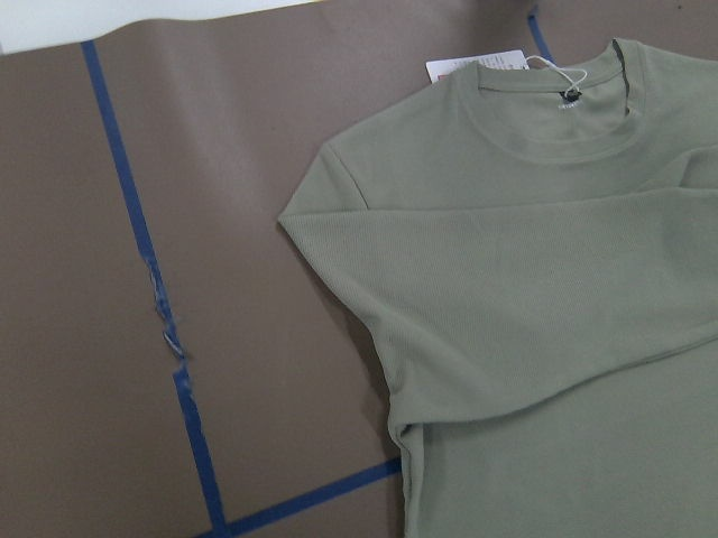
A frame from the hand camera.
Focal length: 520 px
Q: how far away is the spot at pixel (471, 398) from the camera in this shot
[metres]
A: 0.385 m
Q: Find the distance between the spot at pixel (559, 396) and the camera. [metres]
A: 0.407 m
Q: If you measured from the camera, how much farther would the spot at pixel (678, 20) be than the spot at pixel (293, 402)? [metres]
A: 0.178 m
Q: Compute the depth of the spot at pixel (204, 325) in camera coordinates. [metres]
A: 0.376 m
